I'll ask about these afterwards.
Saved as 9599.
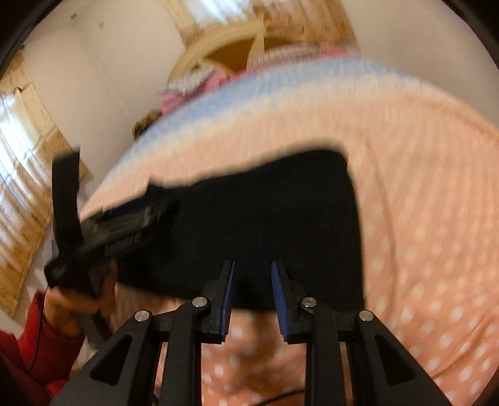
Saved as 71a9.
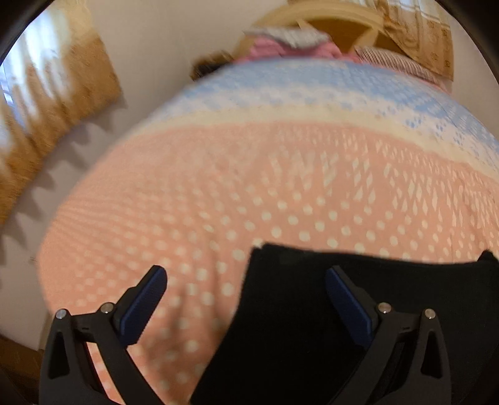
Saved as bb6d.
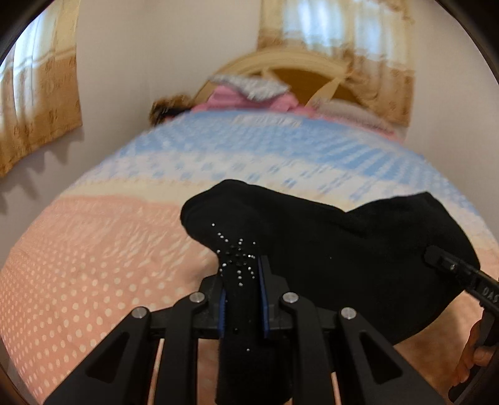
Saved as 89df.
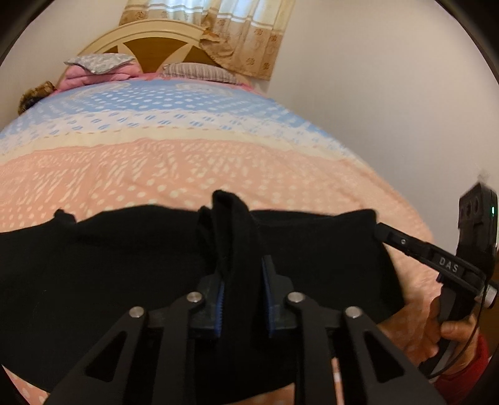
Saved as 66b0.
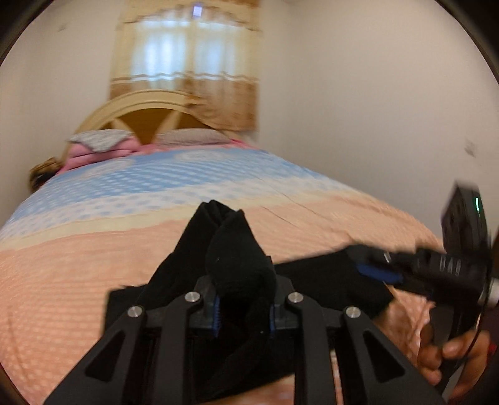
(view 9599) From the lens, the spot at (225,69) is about 144.5 cm away.
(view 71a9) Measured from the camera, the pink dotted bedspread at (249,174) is 20.6 cm away.
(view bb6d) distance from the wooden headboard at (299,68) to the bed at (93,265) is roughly 179.5 cm
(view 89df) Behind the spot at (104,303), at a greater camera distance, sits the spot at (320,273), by 6.8 cm.
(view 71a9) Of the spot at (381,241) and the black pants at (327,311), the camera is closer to the black pants at (327,311).
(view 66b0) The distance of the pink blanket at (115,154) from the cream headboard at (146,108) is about 63.7 cm.
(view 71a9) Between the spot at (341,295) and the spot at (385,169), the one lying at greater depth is the spot at (385,169).
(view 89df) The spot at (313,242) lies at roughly 17.4 cm from the camera.
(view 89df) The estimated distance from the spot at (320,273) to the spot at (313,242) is 3.2 cm.
